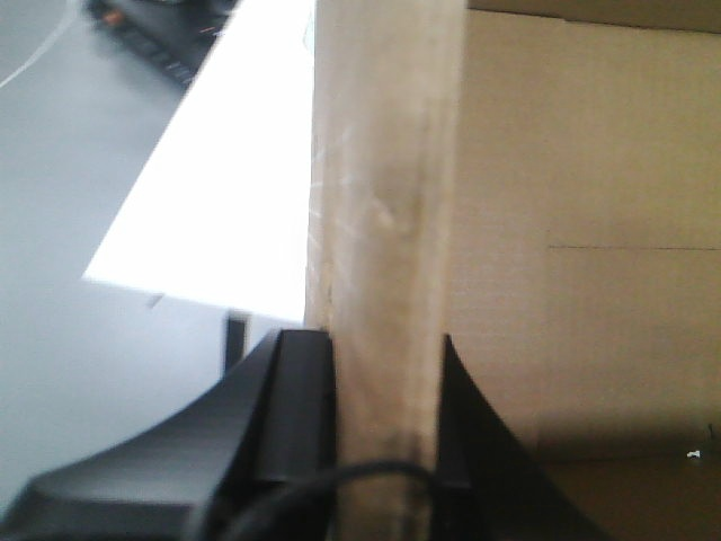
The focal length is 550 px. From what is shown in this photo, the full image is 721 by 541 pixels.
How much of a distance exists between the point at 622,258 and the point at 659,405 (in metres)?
0.089

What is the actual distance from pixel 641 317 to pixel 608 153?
0.098 metres

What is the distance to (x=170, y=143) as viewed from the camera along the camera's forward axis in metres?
0.649

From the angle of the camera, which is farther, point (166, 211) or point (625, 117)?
point (166, 211)

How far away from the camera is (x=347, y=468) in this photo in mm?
78

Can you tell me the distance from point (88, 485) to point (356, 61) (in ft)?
0.249

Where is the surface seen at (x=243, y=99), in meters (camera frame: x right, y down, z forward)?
(-0.128, -0.177, 0.680)

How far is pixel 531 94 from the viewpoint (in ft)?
1.060

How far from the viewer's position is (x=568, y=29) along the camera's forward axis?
329 mm

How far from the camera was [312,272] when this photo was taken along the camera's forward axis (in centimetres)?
18.9

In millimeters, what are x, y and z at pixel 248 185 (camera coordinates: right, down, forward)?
(-113, -67, 630)

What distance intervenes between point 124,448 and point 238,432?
1.4cm

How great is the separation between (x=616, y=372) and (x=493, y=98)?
0.174 metres

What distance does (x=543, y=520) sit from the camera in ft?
0.208

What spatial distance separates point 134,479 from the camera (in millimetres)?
61

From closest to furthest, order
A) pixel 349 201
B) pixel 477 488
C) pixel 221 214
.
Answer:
pixel 477 488, pixel 349 201, pixel 221 214

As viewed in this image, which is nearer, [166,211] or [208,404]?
[208,404]

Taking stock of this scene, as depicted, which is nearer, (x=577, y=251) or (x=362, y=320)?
(x=362, y=320)

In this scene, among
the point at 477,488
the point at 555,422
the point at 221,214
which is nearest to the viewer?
the point at 477,488

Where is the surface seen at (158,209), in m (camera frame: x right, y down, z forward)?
(-0.212, -0.040, 0.621)

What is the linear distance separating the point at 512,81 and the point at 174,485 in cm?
30.9

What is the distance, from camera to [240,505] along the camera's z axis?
6.9 cm

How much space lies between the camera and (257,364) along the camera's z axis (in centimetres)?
9.9
